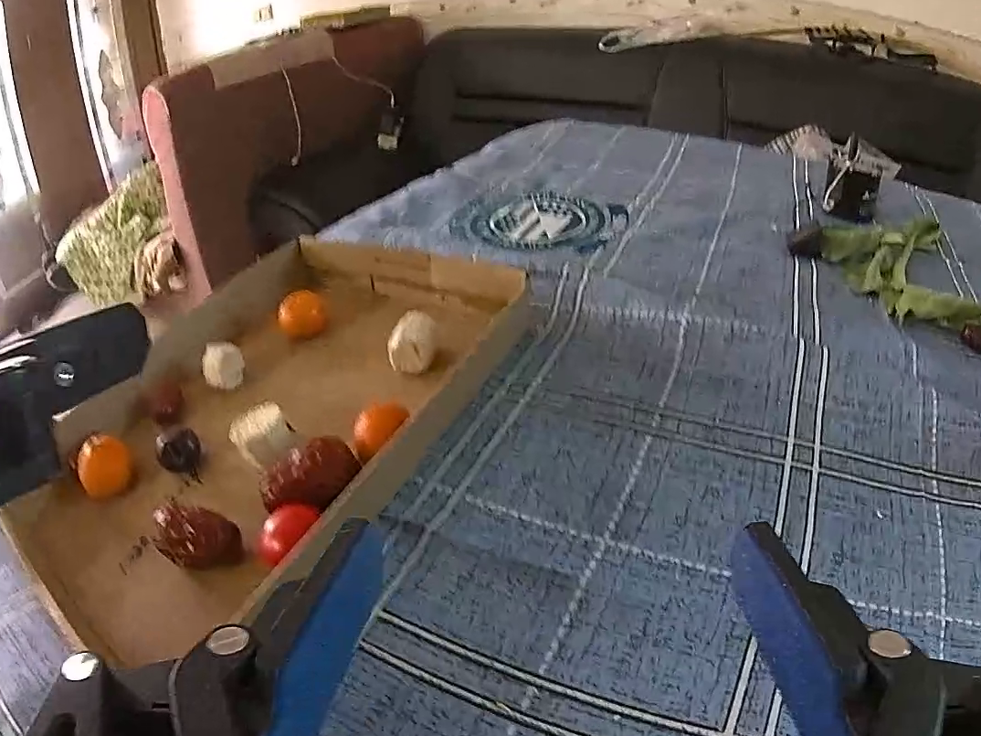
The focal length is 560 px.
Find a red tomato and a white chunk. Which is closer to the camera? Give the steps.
Red tomato: at (287, 523), depth ≈ 20.1 cm
White chunk: at (414, 337), depth ≈ 30.3 cm
Depths: 20.1 < 30.3
Closer: red tomato
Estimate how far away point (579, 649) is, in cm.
19.0
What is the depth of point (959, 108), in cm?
95.0
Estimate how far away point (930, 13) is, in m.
0.984
